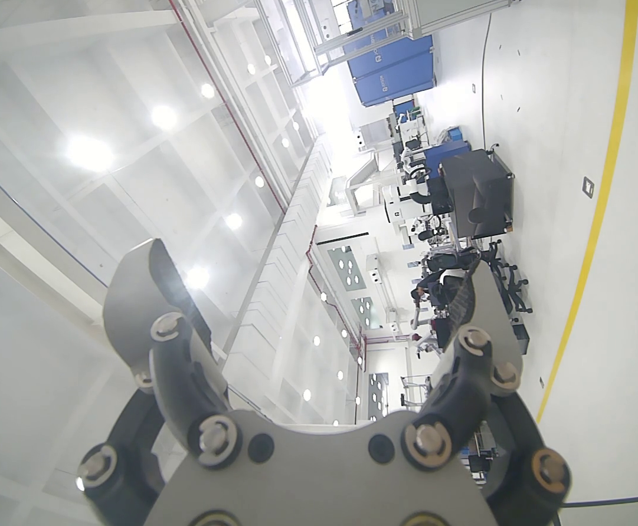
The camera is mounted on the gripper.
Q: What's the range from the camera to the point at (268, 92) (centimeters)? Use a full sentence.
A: The point at (268, 92) sits 637 centimetres from the camera.
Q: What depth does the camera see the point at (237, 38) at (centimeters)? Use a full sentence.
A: The point at (237, 38) lies at roughly 575 centimetres from the camera.
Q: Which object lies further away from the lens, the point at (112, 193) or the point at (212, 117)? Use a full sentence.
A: Of the two, the point at (112, 193) and the point at (212, 117), the farther is the point at (212, 117).
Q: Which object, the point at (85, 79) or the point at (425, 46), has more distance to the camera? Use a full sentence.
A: Ranking the point at (85, 79) and the point at (425, 46) by depth, the farther comes out as the point at (425, 46).
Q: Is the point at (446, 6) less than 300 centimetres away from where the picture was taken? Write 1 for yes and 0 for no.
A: 1
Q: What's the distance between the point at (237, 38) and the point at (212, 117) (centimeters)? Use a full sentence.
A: Going straight from the point at (237, 38) to the point at (212, 117) covers 231 centimetres.
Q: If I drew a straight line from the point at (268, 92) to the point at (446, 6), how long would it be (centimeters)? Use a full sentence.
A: Taking depth into account, the point at (268, 92) and the point at (446, 6) are 562 centimetres apart.
